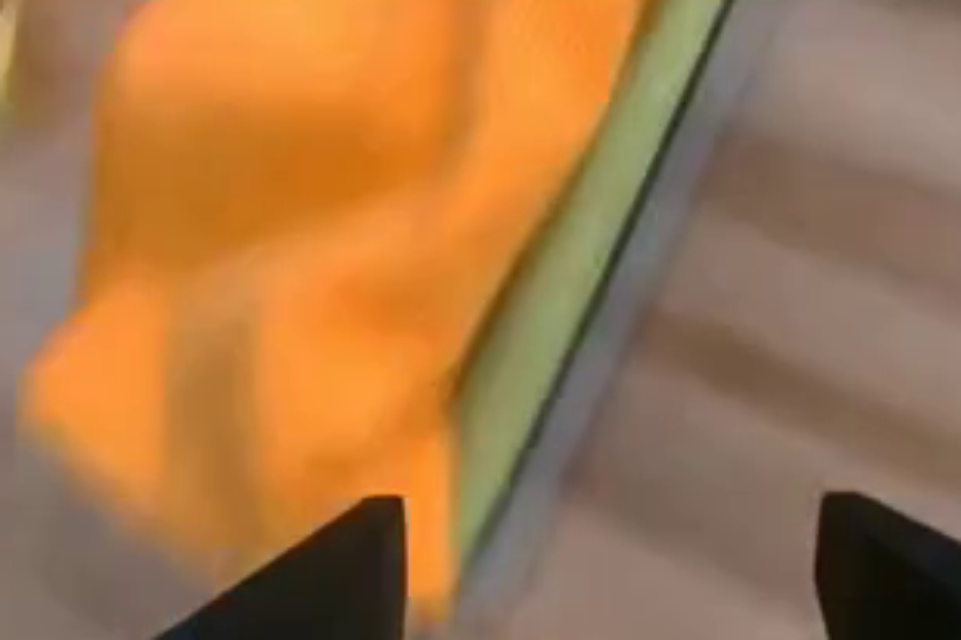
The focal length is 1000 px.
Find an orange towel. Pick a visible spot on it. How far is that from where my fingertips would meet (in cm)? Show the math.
Where the fingertips would meet: pixel (628, 536), depth ≈ 10.9 cm
Orange towel: pixel (369, 57), depth ≈ 22.1 cm
Forward = object depth - fingertip depth = 22.1 - 10.9 = 11.2 cm
Right of the fingertips ≈ -4.6 cm
Down from the fingertips ≈ -8.7 cm
Total distance = √(forward² + right² + down²) = √(11.2² + (-4.6)² + (-8.7)²) = 14.9 cm
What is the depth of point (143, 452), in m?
0.231
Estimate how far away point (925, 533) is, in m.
0.093
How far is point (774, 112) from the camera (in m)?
0.274
